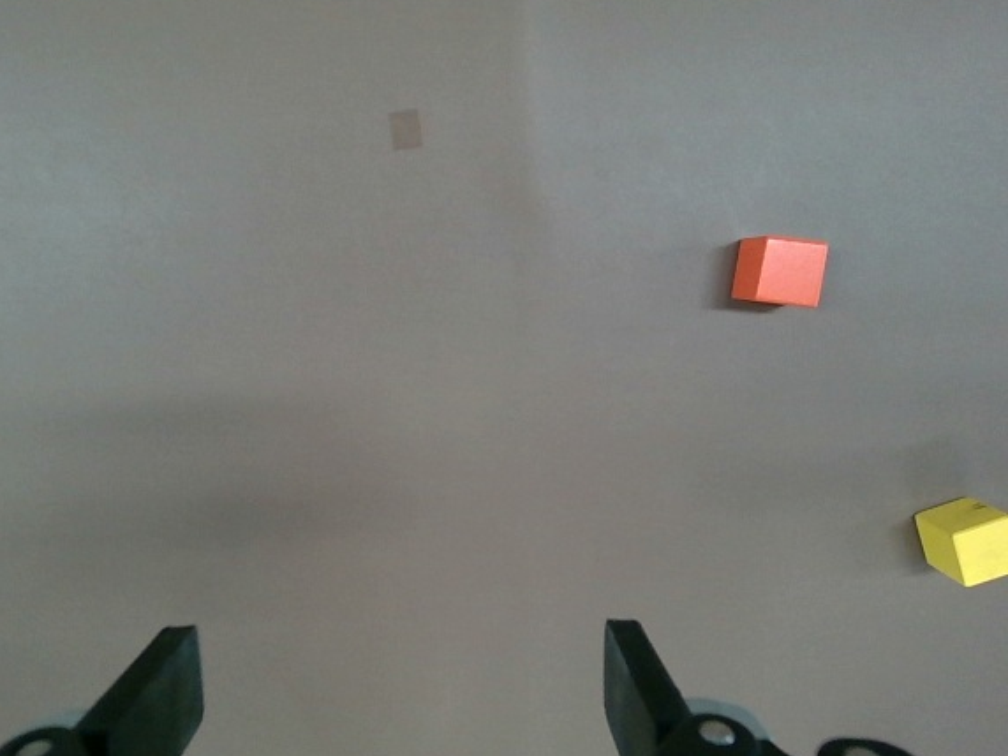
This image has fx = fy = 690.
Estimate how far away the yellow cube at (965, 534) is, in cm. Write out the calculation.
True span ≈ 7.0 cm
Endpoints: (955, 499), (979, 583)
Span in the image = sqrt((979 - 955)^2 + (583 - 499)^2) = 87 px
Distance from the camera = focal length * true span / span in the image = 690 * 7.0 / 87 = 55.5 cm
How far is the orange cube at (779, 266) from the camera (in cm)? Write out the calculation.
True span ≈ 5.1 cm
Endpoints: (776, 306), (782, 237)
Span in the image = sqrt((782 - 776)^2 + (306 - 237)^2) = 69 px
Distance from the camera = focal length * true span / span in the image = 690 * 5.1 / 69 = 51.0 cm
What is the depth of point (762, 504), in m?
0.590
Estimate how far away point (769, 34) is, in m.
0.532
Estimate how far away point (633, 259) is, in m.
0.559
